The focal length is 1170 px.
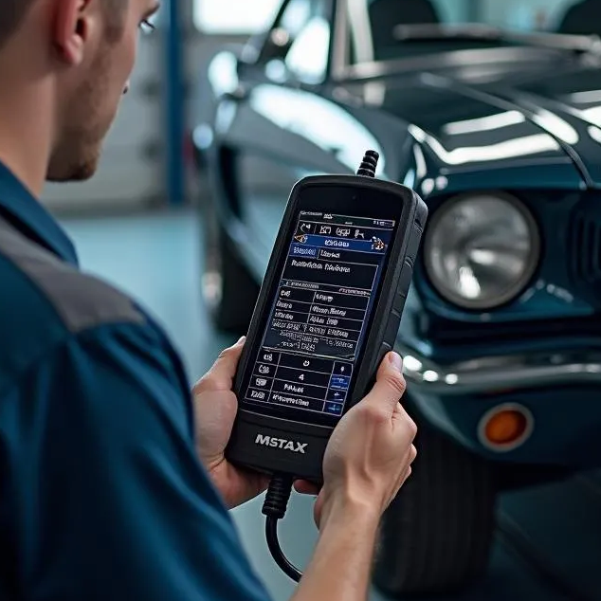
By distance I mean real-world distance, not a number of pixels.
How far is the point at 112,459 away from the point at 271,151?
271 centimetres

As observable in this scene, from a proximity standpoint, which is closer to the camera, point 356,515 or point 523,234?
point 356,515

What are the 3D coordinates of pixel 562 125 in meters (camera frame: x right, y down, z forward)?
(0.53, -0.35, 2.33)

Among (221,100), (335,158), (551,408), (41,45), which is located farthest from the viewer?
(221,100)

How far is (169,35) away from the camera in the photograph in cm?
1010

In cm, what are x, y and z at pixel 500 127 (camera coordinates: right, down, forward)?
(40, -35, 235)

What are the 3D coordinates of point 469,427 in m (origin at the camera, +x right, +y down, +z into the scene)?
(0.32, 0.24, 2.20)

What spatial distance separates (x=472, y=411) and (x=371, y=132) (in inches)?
27.0

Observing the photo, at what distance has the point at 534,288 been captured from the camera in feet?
7.50

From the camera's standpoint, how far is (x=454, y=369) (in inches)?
86.5

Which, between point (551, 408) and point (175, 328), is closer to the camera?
point (551, 408)

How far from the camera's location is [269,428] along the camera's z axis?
4.39 ft

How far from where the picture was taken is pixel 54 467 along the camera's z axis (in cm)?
79

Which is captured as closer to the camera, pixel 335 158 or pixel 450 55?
pixel 335 158

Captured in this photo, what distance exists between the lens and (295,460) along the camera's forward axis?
1304 mm

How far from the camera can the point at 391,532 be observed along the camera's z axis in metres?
2.57

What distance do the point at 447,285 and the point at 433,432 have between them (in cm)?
35

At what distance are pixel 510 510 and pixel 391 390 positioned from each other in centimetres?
205

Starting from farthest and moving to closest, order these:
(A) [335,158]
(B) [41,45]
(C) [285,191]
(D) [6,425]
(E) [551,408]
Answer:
(C) [285,191] > (A) [335,158] > (E) [551,408] > (B) [41,45] > (D) [6,425]

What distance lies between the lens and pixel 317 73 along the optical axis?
11.1 ft

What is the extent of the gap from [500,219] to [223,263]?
8.89ft

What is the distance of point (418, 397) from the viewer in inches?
89.9

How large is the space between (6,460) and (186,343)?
163 inches
